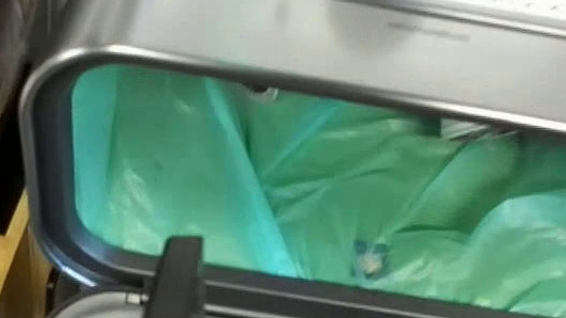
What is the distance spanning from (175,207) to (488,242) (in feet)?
0.43

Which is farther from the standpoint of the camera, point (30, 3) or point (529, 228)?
point (30, 3)

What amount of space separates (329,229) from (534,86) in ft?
0.38

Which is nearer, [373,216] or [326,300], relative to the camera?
[326,300]

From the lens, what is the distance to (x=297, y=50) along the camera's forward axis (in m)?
0.23

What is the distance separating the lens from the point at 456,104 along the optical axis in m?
0.23

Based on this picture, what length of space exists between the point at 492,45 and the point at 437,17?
20 mm

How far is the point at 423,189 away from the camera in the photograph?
35.0 centimetres

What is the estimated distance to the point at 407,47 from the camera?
0.24m

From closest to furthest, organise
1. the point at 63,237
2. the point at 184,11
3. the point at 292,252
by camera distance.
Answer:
the point at 184,11 → the point at 63,237 → the point at 292,252

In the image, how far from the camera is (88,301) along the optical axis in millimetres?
291

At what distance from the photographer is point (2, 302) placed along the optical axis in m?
0.38

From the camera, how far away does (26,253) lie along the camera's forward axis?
402 millimetres

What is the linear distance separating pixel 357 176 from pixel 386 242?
3.7 cm

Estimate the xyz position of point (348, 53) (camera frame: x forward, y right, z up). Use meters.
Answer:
(0.234, 0.019, 0.031)

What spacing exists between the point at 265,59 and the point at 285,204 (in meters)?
0.11

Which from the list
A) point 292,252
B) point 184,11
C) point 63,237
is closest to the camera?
point 184,11

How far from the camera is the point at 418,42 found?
9.57 inches

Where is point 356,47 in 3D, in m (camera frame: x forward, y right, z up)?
(0.236, 0.022, 0.033)

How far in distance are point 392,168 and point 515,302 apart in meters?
0.08

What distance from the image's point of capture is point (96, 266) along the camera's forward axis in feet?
0.96

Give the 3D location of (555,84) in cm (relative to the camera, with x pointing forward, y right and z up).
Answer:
(24.0, 8.2, 2.2)
